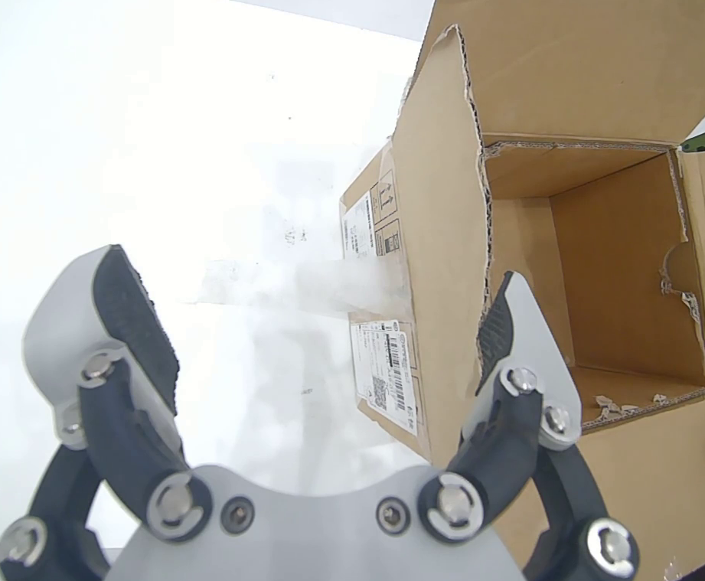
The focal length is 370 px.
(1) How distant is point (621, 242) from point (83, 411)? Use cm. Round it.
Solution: approx. 51 cm
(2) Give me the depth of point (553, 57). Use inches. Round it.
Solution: approx. 10 in
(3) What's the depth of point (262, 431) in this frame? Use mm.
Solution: approx. 377 mm
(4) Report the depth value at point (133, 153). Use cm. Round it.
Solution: approx. 35 cm
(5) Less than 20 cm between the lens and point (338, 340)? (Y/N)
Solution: N
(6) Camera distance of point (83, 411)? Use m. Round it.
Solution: approx. 0.07 m
